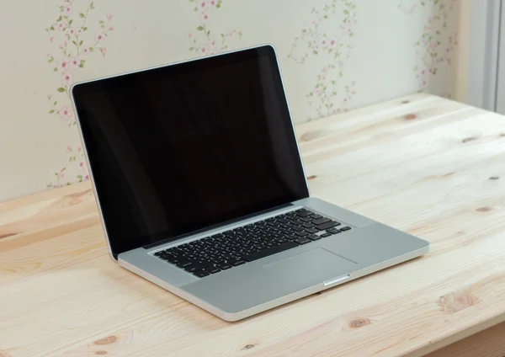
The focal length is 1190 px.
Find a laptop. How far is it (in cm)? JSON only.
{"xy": [220, 187], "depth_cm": 172.2}
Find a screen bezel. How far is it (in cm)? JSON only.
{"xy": [188, 68], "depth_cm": 172.4}
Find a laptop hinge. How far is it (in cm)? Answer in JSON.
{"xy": [215, 226], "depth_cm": 170.2}
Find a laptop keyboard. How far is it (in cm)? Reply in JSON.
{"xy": [250, 242], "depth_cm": 164.2}
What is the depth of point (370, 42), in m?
2.269
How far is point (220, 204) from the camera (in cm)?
171.5
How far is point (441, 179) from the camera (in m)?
1.856
